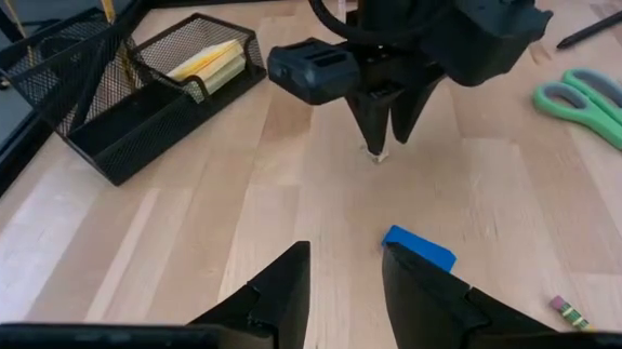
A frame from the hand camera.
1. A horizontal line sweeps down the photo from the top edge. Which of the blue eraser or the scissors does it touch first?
the scissors
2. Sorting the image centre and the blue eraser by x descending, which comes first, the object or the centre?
the object
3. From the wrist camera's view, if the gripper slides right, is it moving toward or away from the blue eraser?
toward
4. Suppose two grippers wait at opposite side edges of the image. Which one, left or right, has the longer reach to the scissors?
left
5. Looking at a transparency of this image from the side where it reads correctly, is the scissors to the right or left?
right
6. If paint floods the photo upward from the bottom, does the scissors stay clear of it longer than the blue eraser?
yes
